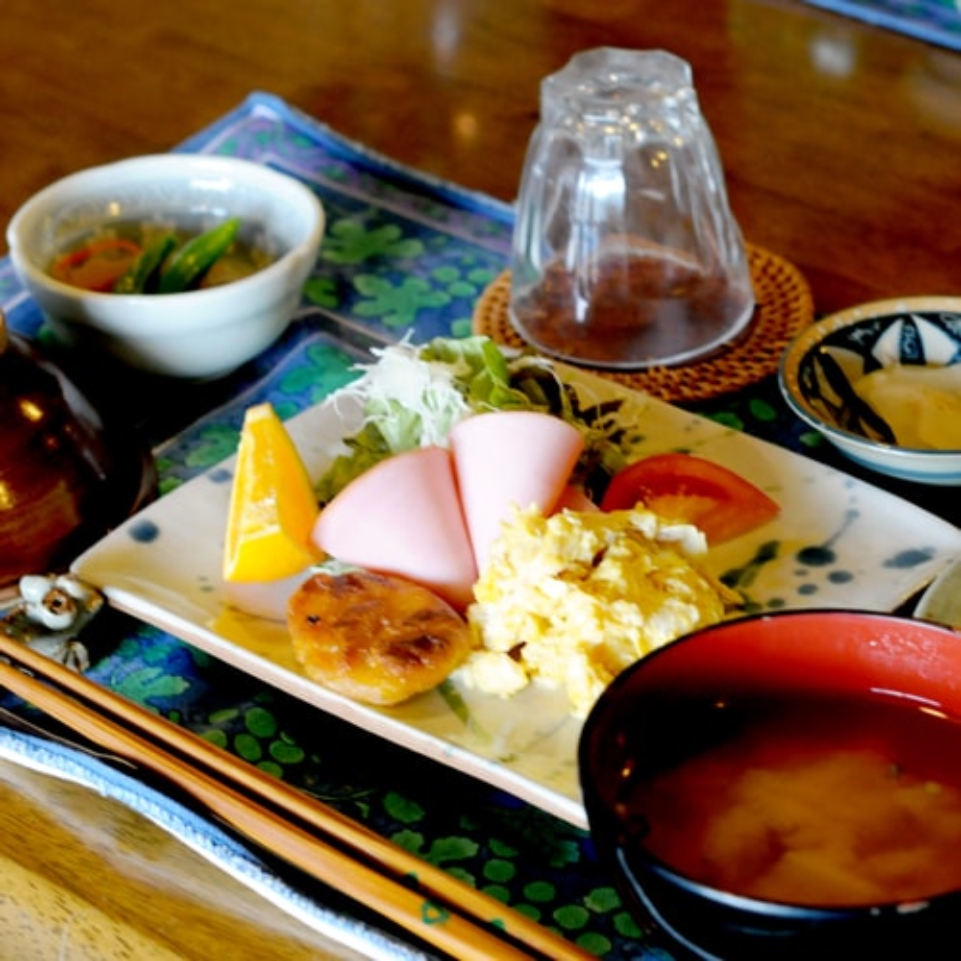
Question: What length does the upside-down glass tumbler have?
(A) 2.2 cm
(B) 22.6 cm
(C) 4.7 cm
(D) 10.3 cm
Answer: (D)

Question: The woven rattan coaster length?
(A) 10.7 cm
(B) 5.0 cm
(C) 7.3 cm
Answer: (A)

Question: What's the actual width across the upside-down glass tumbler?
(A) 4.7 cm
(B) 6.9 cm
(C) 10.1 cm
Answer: (B)

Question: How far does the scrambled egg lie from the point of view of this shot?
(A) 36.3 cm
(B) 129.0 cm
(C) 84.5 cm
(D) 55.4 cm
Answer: (D)

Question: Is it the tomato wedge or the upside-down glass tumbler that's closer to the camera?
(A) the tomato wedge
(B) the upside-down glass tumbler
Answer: (A)

